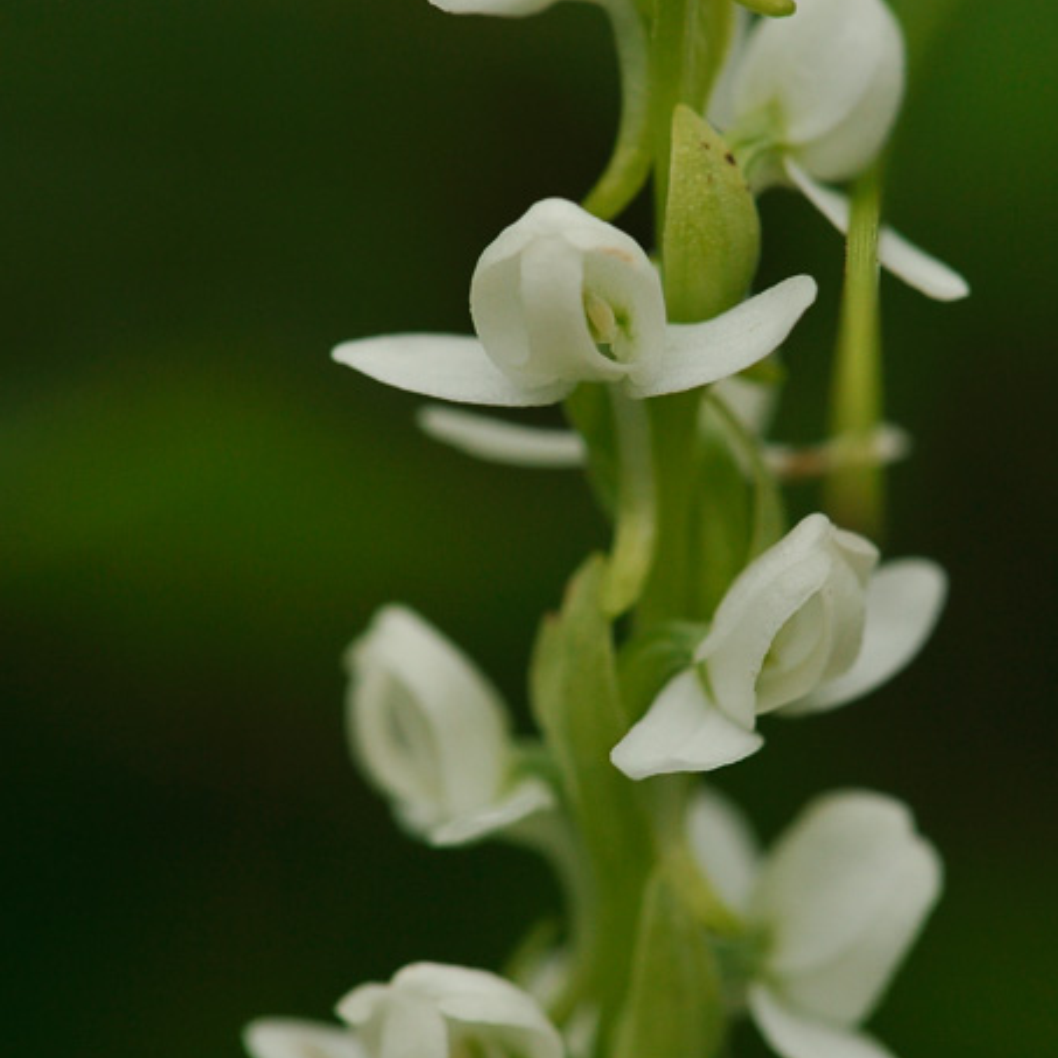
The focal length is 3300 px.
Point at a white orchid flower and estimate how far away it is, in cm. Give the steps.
Location: (571, 442)
Edges: (416, 423), (907, 442)
Size in the image = sqrt((907 - 416)**2 + (442 - 423)**2) = 491 px
Actual size ~ 1.3 cm
Depth = focal length * actual size / size in the image = 3300 * 1.3 / 491 = 8.7 cm
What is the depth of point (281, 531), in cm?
11.5
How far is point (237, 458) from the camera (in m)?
0.112
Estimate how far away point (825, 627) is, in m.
0.078
